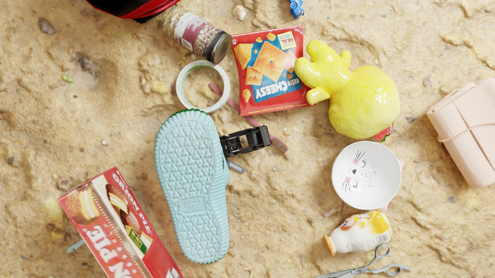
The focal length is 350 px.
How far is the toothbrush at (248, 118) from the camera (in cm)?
62.8
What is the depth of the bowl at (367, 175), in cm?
60.8
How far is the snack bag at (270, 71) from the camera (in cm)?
61.5
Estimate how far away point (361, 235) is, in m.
0.570
